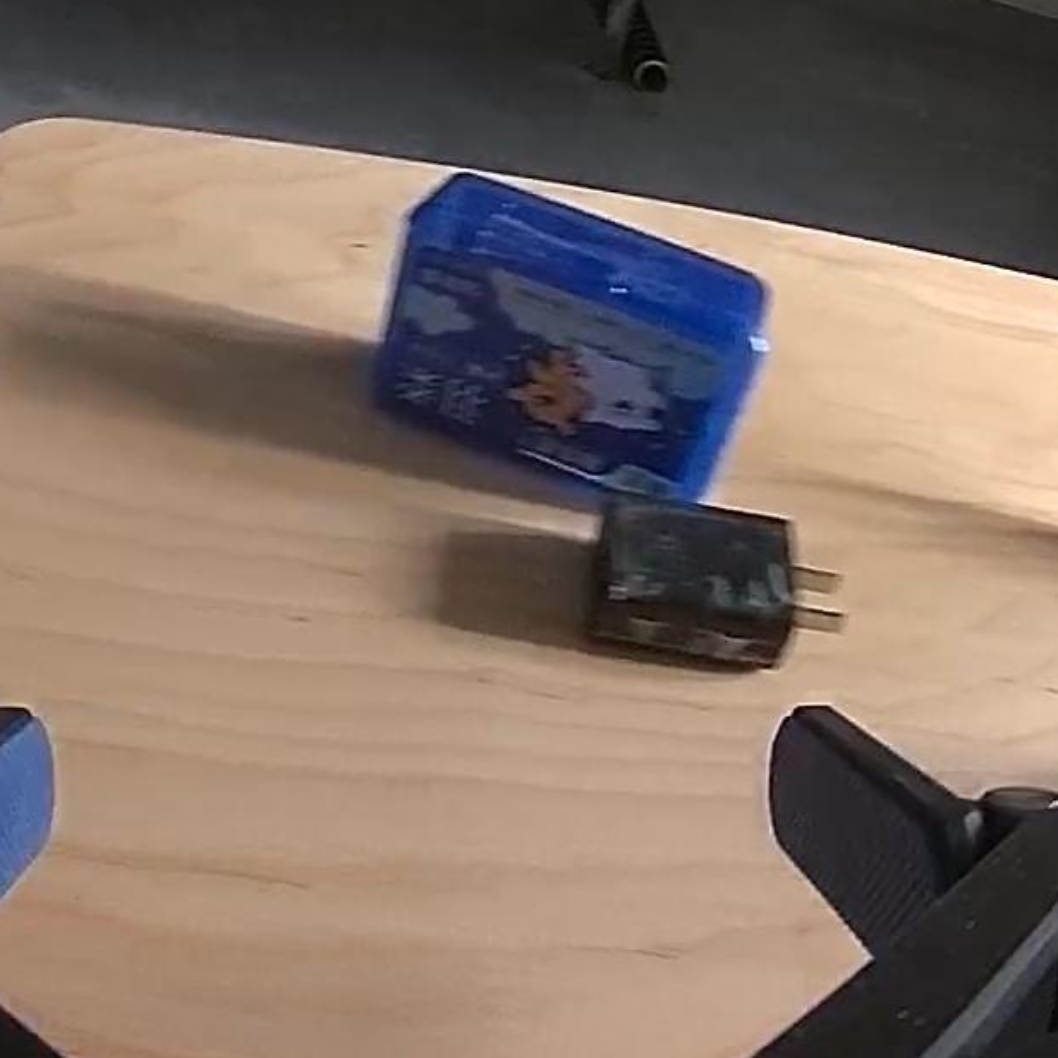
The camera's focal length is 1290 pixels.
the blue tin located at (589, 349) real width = 3 in
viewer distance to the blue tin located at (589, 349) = 12 in
